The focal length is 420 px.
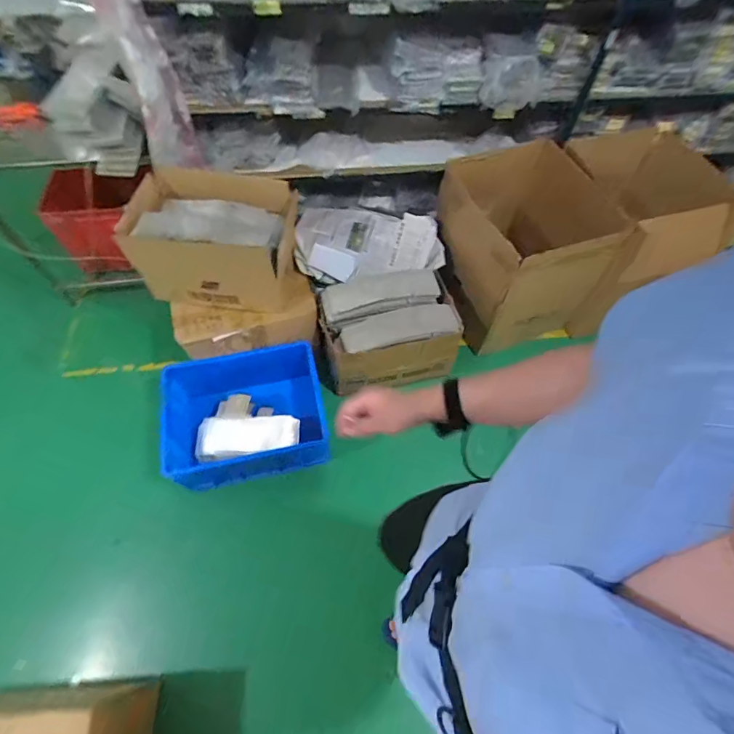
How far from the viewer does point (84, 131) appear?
136.3 cm

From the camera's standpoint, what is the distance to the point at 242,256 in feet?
4.78

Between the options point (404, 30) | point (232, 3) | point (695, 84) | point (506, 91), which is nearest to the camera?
point (232, 3)

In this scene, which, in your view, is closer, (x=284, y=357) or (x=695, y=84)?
(x=284, y=357)

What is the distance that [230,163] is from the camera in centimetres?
191.8

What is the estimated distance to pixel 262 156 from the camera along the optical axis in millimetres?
1935

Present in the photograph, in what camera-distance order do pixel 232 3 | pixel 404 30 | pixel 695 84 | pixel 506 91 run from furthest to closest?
1. pixel 695 84
2. pixel 506 91
3. pixel 404 30
4. pixel 232 3

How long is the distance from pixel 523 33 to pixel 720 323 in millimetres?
1976

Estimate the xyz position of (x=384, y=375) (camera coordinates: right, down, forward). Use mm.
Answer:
(78, 37, 1870)

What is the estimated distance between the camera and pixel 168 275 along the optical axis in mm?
1463

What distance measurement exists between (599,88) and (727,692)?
255.6 cm

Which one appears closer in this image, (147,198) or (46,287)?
(147,198)

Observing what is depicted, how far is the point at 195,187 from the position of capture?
64.68 inches

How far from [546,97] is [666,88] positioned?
557 millimetres

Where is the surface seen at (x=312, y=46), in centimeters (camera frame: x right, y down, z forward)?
(-19.4, -114.6, 151.9)

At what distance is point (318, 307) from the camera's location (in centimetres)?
171.1

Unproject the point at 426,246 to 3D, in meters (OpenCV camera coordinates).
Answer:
(0.275, -0.558, 1.971)

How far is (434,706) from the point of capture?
466 millimetres

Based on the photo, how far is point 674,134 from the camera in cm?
220.2

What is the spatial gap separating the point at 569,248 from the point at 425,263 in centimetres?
65.1

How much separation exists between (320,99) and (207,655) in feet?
7.44

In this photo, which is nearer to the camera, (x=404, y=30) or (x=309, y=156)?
(x=404, y=30)

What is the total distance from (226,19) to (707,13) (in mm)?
1914
